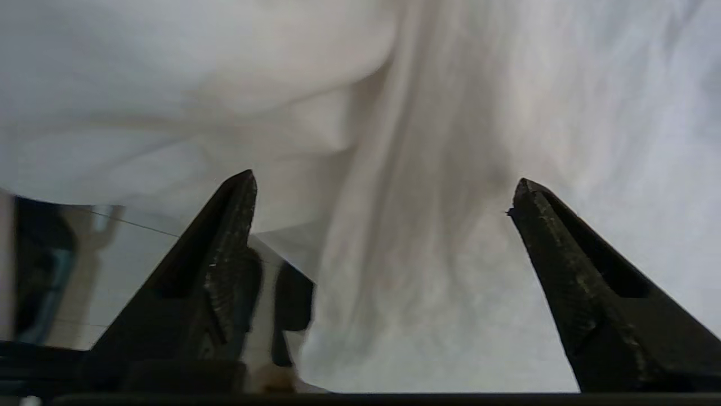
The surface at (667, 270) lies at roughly 16.8 cm from the camera.
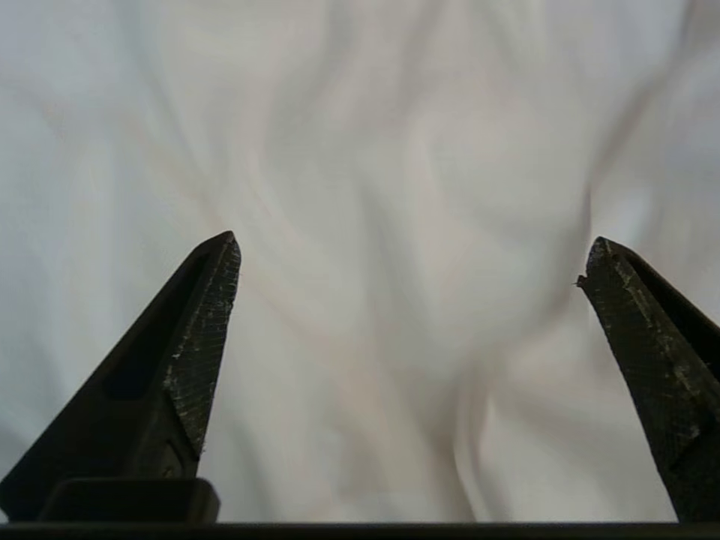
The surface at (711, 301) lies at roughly 19.2 cm from the camera.
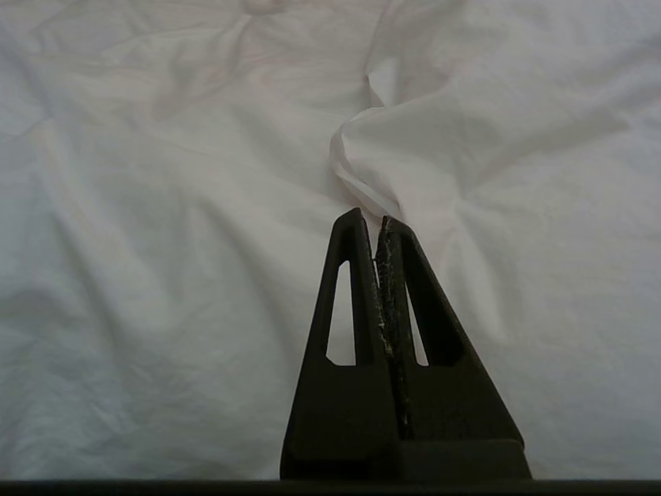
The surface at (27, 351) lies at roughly 29.1 cm from the camera.
